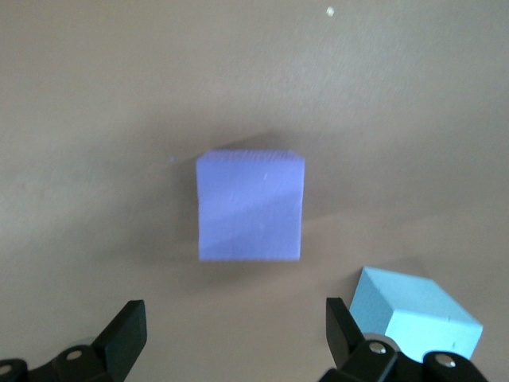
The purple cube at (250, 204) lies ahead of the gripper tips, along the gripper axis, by 0.8 in.
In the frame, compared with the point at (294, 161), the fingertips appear lower.
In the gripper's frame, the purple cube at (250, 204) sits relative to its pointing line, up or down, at 2.0 in up.
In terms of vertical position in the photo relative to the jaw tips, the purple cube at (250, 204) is further up.
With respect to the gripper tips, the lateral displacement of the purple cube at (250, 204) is 0.3 in to the right.
